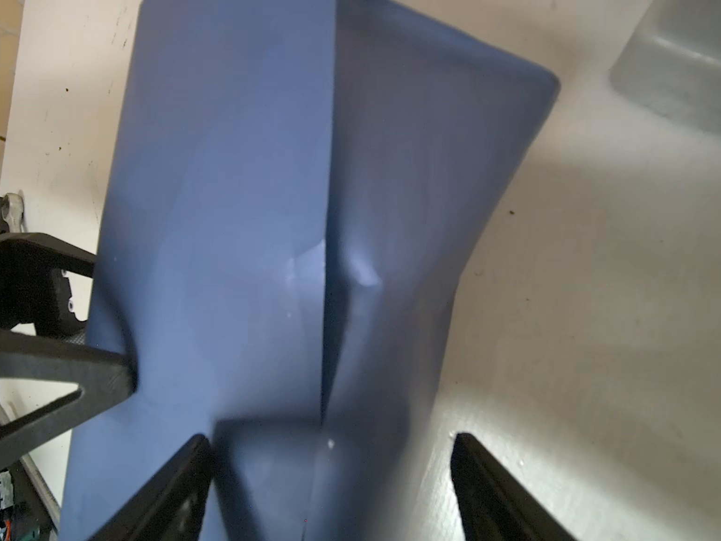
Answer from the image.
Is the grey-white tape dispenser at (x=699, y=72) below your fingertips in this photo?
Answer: no
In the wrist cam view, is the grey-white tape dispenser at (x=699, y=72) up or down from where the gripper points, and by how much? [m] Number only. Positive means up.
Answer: 0.096
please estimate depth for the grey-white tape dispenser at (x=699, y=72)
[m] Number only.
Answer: 0.085
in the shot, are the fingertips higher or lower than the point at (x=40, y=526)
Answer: higher
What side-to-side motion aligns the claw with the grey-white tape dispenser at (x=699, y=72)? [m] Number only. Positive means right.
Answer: 0.100
